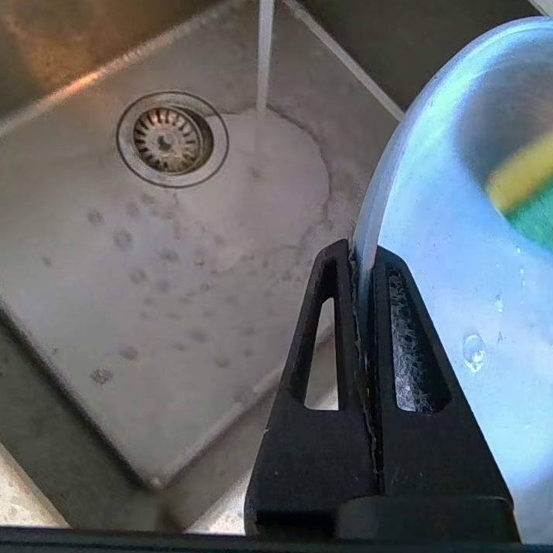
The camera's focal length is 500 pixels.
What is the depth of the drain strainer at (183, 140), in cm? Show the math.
Actual size ≈ 12.4 cm
Edge pixels: (117, 140), (227, 140)
Size in the image = 227 − 117 = 110 px
Distance from the camera = focal length × actual size / size in the image = 500 × 12.4 / 110 = 56.4 cm
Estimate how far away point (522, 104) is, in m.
0.181
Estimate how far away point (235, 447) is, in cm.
45.8
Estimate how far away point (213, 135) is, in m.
0.596
